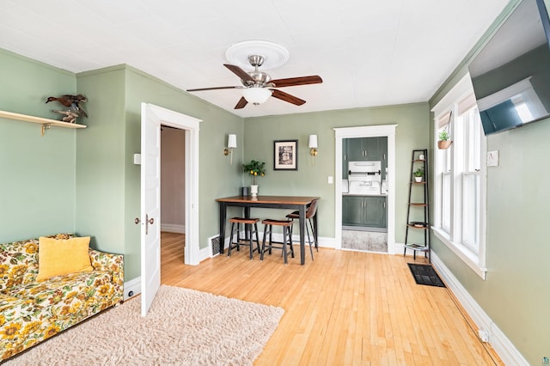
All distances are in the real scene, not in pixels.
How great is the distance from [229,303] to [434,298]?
2124 millimetres

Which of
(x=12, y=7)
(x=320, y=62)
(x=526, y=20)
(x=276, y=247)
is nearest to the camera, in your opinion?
(x=526, y=20)

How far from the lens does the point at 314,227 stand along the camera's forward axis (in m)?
4.72

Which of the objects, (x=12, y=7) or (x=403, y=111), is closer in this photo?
(x=12, y=7)

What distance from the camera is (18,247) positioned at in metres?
2.42

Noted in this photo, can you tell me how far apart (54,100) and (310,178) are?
3716 millimetres

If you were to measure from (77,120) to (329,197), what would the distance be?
12.4 ft

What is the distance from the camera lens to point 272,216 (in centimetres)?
511

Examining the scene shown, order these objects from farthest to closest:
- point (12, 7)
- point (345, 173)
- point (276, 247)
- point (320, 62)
point (345, 173)
point (276, 247)
point (320, 62)
point (12, 7)

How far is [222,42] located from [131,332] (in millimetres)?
2545

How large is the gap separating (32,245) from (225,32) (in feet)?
8.73

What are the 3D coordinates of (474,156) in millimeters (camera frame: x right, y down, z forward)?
(2030, -266, 2678)

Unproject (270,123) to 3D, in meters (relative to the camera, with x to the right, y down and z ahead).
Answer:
(-0.09, -1.16, 5.11)

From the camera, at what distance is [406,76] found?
10.2ft

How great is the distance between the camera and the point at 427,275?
339cm

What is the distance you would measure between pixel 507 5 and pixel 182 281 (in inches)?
154

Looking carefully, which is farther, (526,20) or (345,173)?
(345,173)

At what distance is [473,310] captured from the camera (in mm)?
2324

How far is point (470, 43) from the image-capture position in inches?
90.5

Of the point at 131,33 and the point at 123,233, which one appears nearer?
the point at 131,33

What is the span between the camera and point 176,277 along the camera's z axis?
3354mm

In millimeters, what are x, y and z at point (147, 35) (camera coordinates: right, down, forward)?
(-1062, -1227, 2193)

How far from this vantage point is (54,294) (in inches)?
82.4
